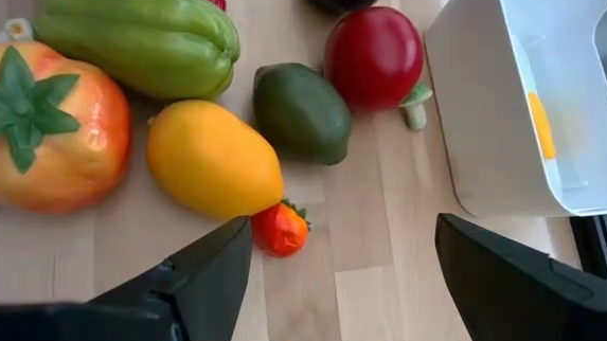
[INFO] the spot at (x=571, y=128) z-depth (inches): 12.2
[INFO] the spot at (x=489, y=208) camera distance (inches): 10.0
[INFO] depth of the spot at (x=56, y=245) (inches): 7.3
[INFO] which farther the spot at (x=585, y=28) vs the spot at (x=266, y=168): spot at (x=585, y=28)
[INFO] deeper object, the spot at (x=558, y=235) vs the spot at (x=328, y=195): spot at (x=558, y=235)
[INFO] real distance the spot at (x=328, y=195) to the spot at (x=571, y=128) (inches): 9.5
